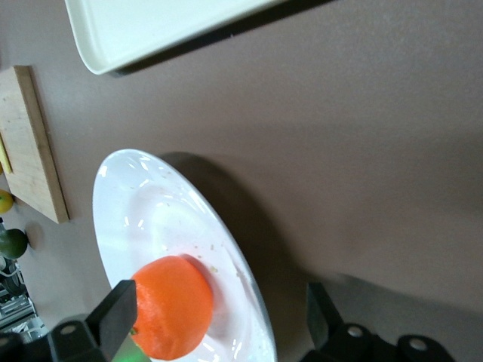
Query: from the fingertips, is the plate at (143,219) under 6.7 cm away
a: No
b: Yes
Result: a
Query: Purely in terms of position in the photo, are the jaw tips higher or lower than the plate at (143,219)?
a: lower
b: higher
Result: a
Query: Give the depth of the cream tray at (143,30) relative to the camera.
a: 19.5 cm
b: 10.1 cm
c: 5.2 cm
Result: a
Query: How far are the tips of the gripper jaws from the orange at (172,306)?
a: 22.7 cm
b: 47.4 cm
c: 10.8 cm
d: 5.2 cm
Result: d
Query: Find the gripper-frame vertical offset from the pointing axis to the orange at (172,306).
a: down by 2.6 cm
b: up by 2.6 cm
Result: a
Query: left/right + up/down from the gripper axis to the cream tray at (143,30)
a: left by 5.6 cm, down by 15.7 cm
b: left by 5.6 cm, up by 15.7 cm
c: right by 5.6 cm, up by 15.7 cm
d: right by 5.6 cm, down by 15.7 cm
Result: b
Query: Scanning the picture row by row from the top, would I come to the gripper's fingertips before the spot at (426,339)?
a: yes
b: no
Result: a
